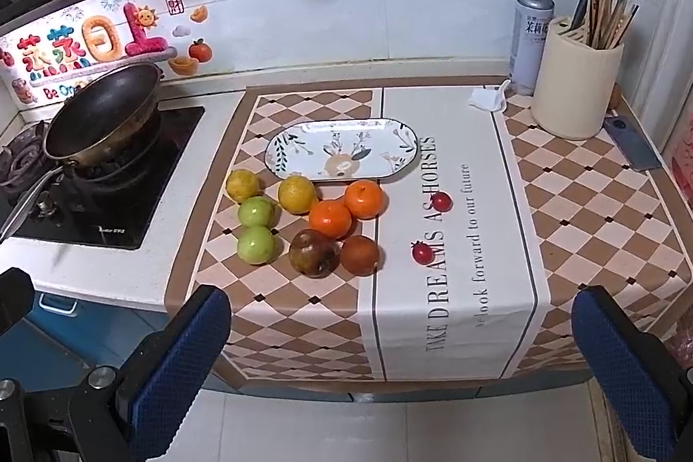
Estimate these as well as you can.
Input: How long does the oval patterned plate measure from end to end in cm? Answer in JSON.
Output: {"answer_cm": 28.7}
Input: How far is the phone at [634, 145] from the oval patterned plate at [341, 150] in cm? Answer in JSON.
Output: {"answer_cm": 58.8}
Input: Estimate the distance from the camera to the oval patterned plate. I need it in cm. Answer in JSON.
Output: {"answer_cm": 75.9}
